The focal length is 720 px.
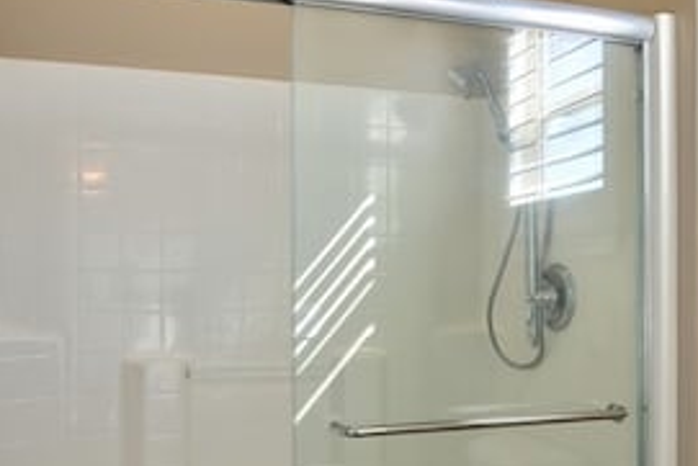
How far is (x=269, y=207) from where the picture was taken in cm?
214

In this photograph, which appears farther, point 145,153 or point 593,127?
point 145,153

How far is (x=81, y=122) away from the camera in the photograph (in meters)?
2.02

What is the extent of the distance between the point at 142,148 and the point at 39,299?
0.49 m

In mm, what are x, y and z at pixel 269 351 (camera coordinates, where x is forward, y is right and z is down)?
(2104, -223, 349)

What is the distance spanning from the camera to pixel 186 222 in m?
2.08

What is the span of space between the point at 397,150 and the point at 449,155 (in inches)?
4.6

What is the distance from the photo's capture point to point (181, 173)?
2082 mm

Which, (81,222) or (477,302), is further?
(81,222)

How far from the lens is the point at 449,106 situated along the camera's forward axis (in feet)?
5.00

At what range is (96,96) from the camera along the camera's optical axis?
6.68ft

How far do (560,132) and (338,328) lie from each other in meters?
0.65

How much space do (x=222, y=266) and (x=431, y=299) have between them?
0.79 m

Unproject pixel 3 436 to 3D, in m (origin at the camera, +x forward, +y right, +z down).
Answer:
(1.87, -0.86, 0.52)

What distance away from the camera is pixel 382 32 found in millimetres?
1457

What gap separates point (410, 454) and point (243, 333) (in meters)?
0.76

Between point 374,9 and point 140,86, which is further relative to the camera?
point 140,86

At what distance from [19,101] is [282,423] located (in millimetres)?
1106

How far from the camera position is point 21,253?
1.95 m

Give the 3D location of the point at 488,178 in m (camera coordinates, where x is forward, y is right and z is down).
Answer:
(1.57, 0.31, -0.11)

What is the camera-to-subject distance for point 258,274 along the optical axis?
6.96 ft
